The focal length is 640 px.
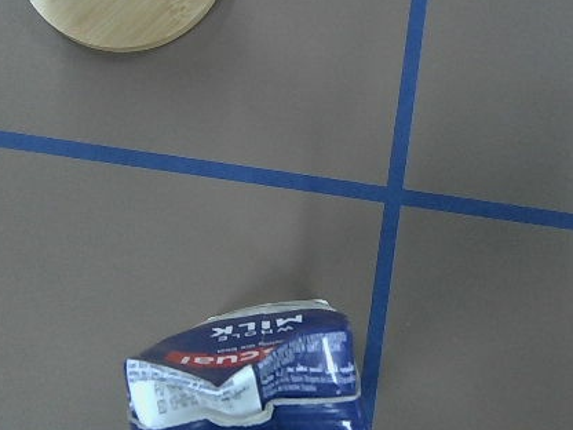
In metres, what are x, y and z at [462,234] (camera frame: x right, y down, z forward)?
(0.109, 0.012, 0.394)

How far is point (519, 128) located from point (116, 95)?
9.95 inches

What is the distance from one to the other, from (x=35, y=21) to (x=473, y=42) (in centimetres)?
27.5

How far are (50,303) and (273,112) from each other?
17.8cm

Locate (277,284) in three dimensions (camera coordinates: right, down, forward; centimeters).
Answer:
(-0.5, 4.2, 39.2)

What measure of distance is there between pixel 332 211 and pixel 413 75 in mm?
101

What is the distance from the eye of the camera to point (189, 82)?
0.40 meters

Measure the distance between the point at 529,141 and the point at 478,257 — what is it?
8.0cm

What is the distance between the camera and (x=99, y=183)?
39.6 centimetres

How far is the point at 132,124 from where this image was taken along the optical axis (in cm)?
39.8

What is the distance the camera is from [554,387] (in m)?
0.39

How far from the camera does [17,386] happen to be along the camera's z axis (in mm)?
388

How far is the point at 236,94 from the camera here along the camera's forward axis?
1.310 feet

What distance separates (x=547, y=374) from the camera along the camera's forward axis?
0.39 m

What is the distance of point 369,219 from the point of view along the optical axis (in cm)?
39.4

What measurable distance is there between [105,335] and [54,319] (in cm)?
3.2

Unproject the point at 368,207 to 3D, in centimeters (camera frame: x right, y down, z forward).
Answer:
(5.1, -0.5, 39.5)

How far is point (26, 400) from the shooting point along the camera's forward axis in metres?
0.39
